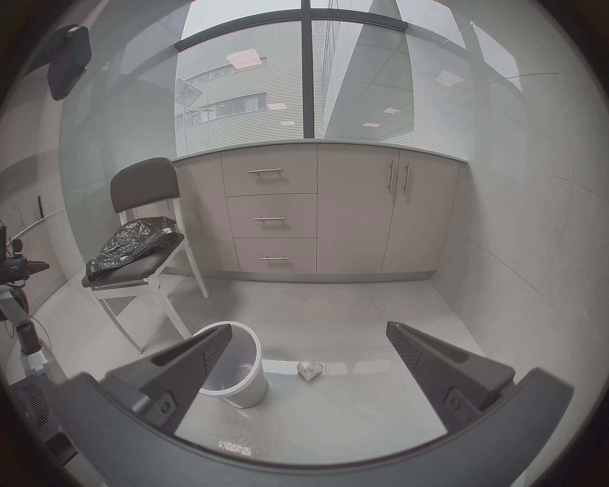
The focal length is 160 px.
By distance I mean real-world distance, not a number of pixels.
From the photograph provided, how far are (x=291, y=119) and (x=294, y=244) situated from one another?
85.5cm

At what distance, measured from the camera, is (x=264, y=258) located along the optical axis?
0.883m

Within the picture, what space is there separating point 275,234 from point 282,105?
89.7 cm

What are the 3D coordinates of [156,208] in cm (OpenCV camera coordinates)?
(-91.6, -21.5, 78.4)

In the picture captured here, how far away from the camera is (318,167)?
67.3 centimetres

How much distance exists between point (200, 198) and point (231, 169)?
0.795 ft

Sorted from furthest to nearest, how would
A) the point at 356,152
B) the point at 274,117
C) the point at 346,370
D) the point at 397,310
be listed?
1. the point at 274,117
2. the point at 397,310
3. the point at 356,152
4. the point at 346,370

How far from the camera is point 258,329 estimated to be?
71.1 centimetres

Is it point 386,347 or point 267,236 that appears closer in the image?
point 386,347

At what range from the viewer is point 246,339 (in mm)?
464

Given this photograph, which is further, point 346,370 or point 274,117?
point 274,117

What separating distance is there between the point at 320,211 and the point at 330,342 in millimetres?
592

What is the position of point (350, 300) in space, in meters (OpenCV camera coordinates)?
(0.250, 0.316, 0.876)

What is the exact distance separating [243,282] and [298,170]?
0.776 m

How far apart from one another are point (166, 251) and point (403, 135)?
5.182 feet

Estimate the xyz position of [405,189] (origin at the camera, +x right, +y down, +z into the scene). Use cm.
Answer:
(47.5, -25.7, 68.2)

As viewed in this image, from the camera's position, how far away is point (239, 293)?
0.933 m

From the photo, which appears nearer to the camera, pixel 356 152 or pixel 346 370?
pixel 346 370

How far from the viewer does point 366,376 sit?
0.494 m

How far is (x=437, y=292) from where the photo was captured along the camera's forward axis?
2.807 feet

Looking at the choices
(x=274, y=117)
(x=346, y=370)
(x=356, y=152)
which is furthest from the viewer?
(x=274, y=117)

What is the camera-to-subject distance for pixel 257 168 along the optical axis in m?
0.687

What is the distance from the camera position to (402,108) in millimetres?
884
